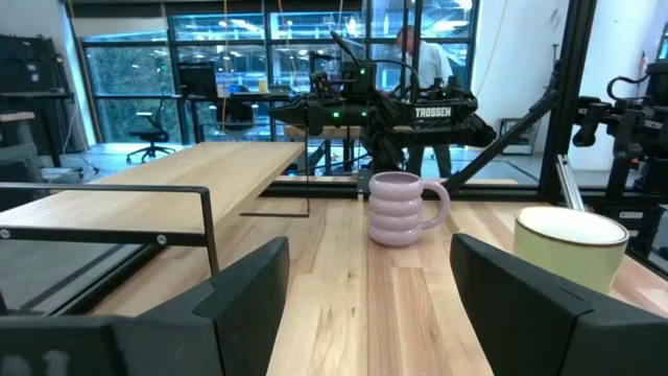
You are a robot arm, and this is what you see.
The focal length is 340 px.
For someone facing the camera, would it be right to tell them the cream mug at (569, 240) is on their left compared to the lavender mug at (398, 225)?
Yes.
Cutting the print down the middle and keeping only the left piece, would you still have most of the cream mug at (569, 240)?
No.
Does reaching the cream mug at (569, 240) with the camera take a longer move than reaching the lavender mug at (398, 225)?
No.
